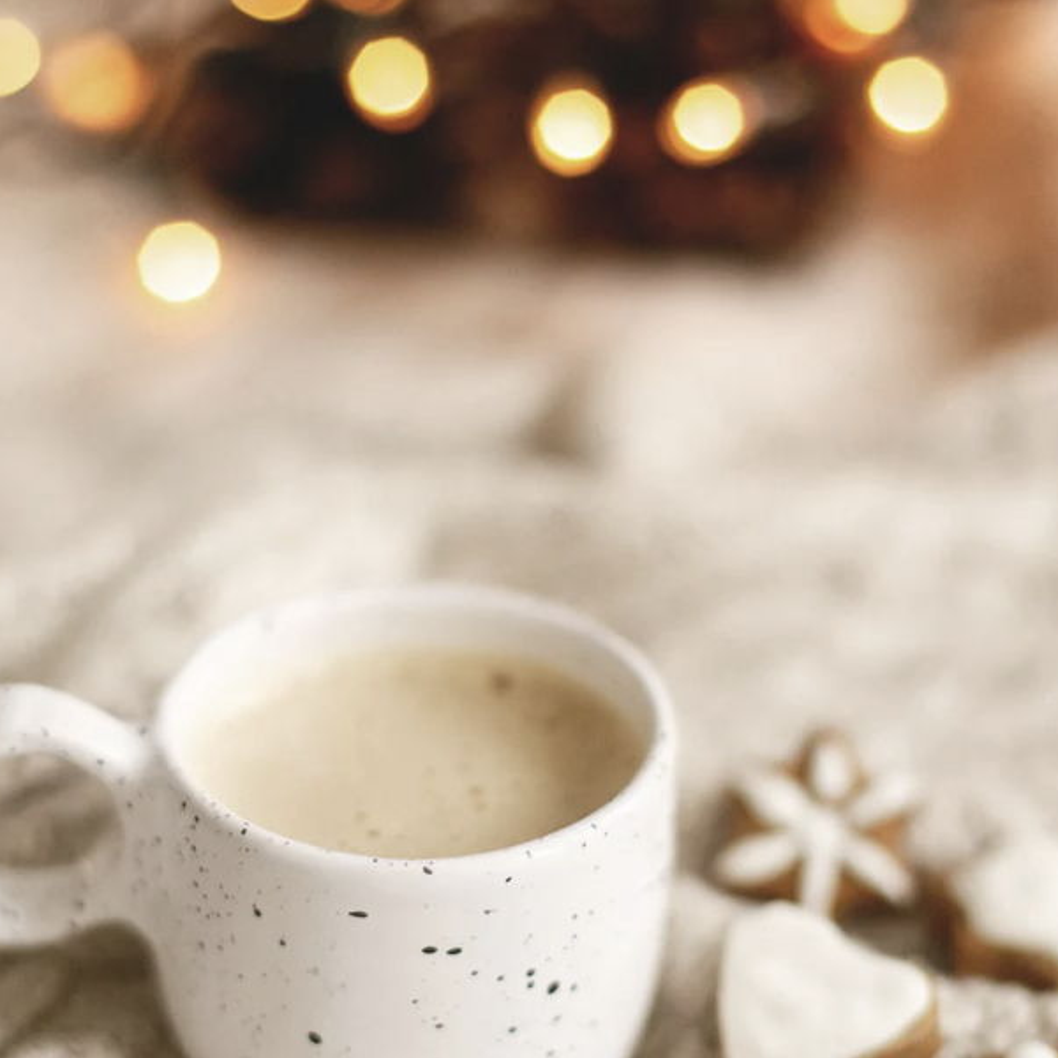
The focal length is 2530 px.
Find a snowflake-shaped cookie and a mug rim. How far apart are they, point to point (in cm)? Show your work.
Snowflake-shaped cookie: pixel (820, 833), depth ≈ 45.7 cm
Mug rim: pixel (422, 598), depth ≈ 43.0 cm
Difference across the image ≈ 8.2 cm
Depth difference = 45.7 − 43.0 = 2.7 cm
Total distance = √(difference across the image² + depth difference²) = √(8.2² + 2.7²) = 8.6 cm
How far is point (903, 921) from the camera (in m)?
0.460
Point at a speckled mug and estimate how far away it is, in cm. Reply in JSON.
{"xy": [323, 924], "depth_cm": 37.1}
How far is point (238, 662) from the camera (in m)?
0.416
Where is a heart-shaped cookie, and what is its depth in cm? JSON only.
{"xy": [815, 1020], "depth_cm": 41.2}
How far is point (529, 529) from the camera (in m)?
0.549
